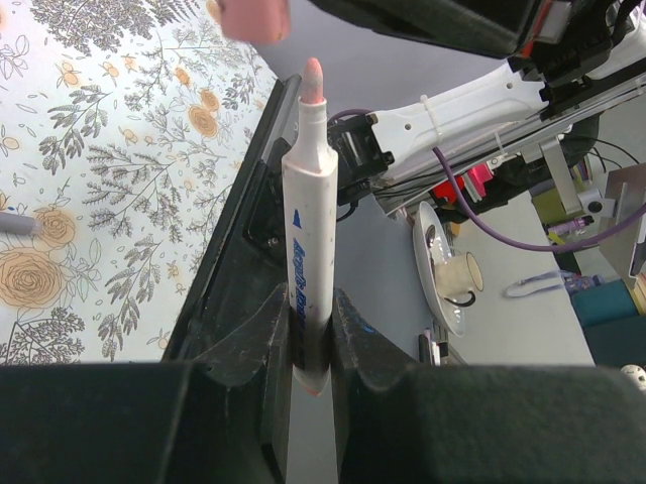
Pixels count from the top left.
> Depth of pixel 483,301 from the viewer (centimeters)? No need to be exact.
roughly 247 centimeters
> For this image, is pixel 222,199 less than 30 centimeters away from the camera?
no
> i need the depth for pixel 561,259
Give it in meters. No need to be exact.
roughly 2.48 meters
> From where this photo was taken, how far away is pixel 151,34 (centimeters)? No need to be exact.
roughly 43 centimeters
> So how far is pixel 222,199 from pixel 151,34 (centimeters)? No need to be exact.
roughly 20 centimeters
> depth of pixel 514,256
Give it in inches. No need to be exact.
roughly 101 inches
